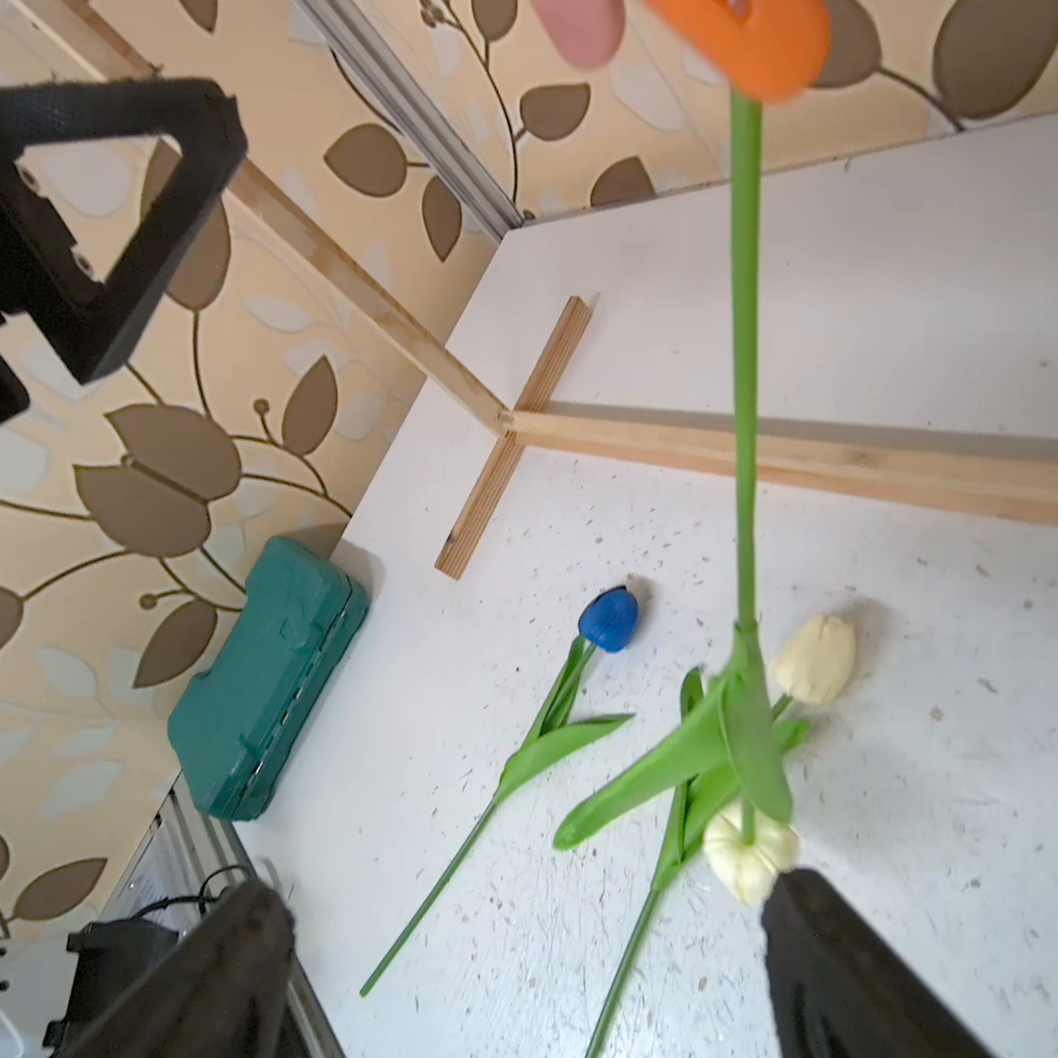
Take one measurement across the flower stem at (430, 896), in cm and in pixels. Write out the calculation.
Real size ≈ 16.2 cm
Endpoints: (362, 996), (497, 801)
Size in pixels = sqrt((497 - 362)^2 + (996 - 801)^2) = 237 px
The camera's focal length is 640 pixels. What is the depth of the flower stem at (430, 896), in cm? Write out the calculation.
Distance from the camera = focal length * real size / size in pixels = 640 * 16.2 / 237 = 43.7 cm
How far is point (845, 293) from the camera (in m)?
0.421
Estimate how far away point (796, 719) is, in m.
0.331
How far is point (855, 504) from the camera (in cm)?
35.9
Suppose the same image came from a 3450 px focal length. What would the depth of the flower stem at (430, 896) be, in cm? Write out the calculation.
Distance from the camera = focal length * real size / size in pixels = 3450 * 16.2 / 237 = 235.8 cm
